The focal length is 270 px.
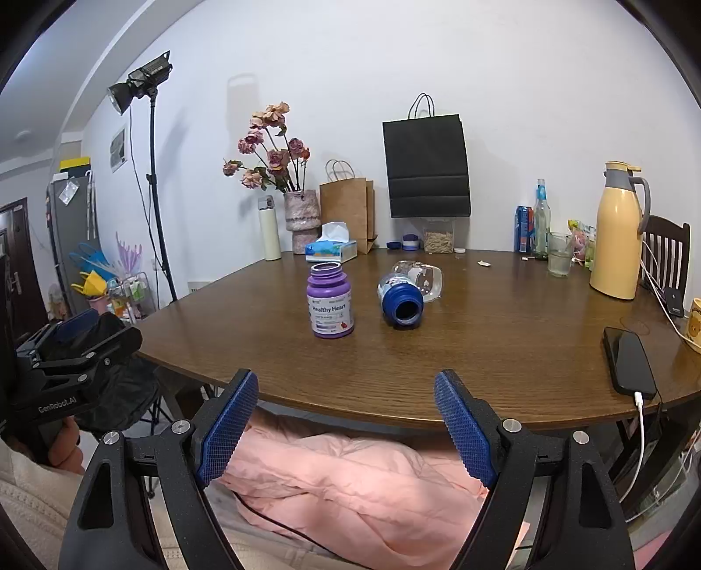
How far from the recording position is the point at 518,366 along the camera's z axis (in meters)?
0.266

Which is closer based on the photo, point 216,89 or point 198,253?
point 216,89

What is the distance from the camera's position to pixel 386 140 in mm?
737

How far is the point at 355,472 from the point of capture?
0.219 m

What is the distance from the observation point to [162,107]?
1052 mm

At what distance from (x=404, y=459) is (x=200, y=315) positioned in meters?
0.470

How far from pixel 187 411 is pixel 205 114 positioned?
4.409 feet

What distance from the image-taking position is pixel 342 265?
2.552 ft

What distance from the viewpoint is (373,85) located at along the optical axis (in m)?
0.752

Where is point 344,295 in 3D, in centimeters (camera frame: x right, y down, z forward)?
(-0.4, -0.2, 36.3)

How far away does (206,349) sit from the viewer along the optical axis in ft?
1.221

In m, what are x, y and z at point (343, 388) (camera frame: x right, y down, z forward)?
(-0.003, 0.097, 0.277)

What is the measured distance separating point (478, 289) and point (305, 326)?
353 millimetres

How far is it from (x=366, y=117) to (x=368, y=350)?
0.859 metres

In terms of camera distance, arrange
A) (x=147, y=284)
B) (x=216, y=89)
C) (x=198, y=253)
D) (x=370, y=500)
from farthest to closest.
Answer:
(x=147, y=284) > (x=198, y=253) > (x=216, y=89) > (x=370, y=500)

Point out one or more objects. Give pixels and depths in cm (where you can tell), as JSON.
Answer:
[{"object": "cup", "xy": [429, 280], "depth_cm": 46.4}, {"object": "wooden table", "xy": [482, 351], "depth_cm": 30.6}, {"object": "brown paper bag", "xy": [348, 211], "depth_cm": 89.5}, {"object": "yellow thermos jug", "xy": [616, 235]}, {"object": "purple jar", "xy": [330, 303], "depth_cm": 35.9}, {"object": "pink garment", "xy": [359, 491], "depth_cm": 20.2}]

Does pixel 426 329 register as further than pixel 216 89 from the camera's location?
No

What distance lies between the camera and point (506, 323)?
36.4 cm
